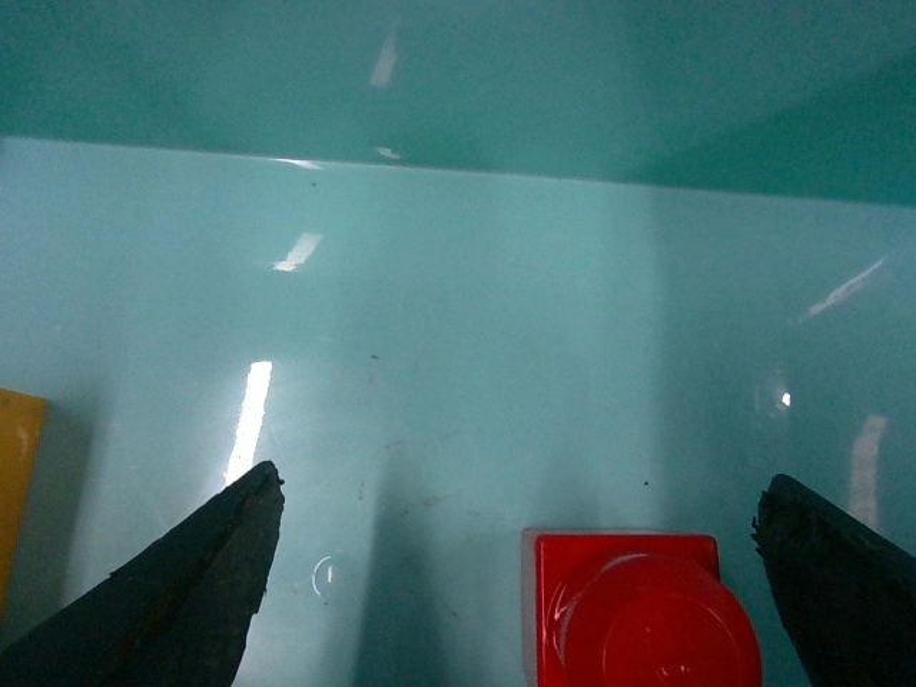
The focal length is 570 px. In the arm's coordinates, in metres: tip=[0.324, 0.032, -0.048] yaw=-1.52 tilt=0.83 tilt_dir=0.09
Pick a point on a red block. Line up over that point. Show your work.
Red block: at (637, 610)
Going straight down, the gripper lands at: (513, 496)
Offset right in the picture ≈ 0.016 m
Offset up in the picture ≈ -0.018 m
Picture right, in the arm's axes = (cos(yaw), sin(yaw)) = (cos(-1.52), sin(-1.52)) = (0.051, -0.999)
Picture up, in the arm's axes = (-sin(yaw), cos(yaw)) = (0.999, 0.051)
Move = offset right × picture right + offset up × picture up = 0.016 × (0.051, -0.999) + (-0.018) × (0.999, 0.051) = (-0.017, -0.017) m
Goal = tip + move = (0.324, 0.032) + (-0.017, -0.017) = (0.307, 0.015) m
Distance to move = √((-0.017)² + (-0.017)²) = 0.024 m
Lined up before the move (within 0.02 m)? 0.024 ≥ 0.02, so no
